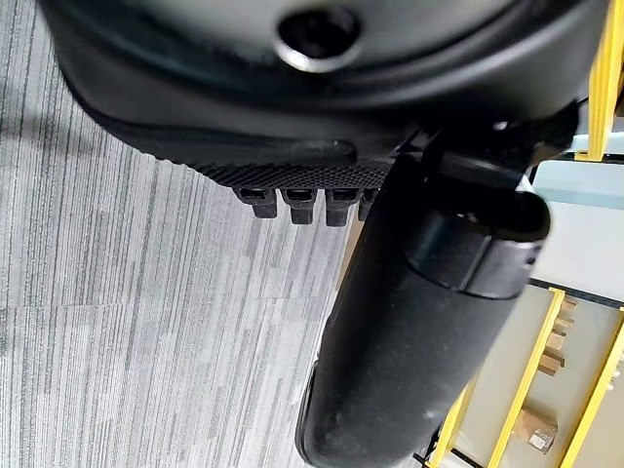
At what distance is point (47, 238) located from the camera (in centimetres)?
48.5

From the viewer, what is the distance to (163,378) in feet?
2.366

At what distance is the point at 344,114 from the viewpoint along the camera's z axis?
0.054 meters

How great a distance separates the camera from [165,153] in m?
0.066

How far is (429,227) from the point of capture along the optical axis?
0.056 m

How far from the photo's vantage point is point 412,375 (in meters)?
0.064

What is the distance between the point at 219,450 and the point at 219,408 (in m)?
0.179

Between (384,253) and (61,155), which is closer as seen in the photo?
(384,253)

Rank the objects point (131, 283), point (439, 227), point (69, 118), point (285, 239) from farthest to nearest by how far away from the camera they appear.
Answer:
1. point (285, 239)
2. point (131, 283)
3. point (69, 118)
4. point (439, 227)

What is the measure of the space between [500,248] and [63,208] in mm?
643

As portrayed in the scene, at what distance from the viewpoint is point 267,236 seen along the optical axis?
81.8 centimetres

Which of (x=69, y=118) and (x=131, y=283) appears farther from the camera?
(x=131, y=283)

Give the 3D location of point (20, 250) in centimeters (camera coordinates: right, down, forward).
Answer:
(-49.1, 0.5, 46.6)

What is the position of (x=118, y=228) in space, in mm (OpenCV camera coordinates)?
(-393, -34, 554)

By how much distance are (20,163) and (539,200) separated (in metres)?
0.642

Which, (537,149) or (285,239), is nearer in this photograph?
(537,149)

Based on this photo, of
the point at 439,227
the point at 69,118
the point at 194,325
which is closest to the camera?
the point at 439,227

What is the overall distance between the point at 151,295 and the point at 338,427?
68.5 cm

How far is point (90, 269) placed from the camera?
0.541 metres

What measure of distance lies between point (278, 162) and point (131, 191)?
1.992 feet

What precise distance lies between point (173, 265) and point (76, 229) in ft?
0.605

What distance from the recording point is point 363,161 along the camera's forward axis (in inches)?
2.57

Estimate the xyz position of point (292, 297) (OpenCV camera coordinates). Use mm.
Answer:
(-117, 169, 974)
